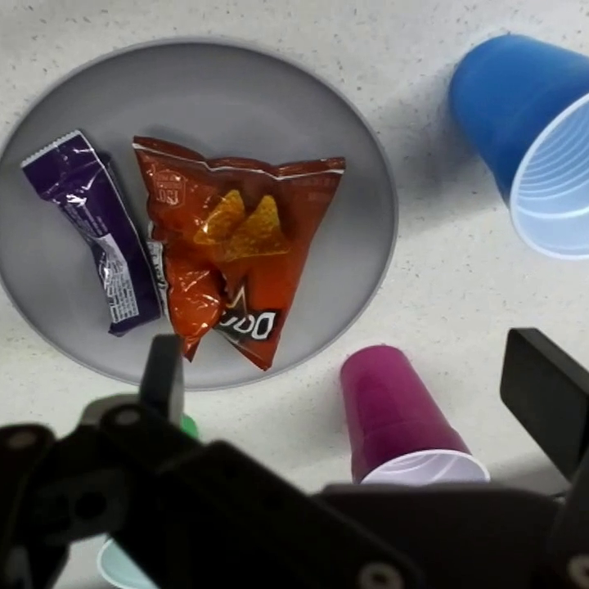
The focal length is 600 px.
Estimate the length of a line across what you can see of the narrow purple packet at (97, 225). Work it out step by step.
Actual size ≈ 13.4 cm
Edge pixels: (53, 142), (149, 321)
Size in pixels = √((149 − 53)² + (321 − 142)²) = 203 px
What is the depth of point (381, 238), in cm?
40.7
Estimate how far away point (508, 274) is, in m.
0.446
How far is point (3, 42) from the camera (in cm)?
32.3
